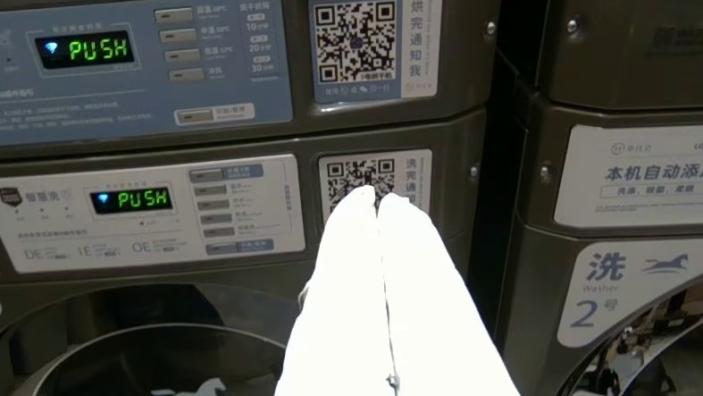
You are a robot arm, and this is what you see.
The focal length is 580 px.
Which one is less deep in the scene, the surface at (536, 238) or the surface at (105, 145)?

The surface at (105, 145).

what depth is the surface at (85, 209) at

0.520 m.

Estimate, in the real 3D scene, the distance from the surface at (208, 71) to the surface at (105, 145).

0.113 m.

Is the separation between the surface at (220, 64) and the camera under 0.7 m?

Yes.

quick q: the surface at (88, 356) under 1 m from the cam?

Yes.

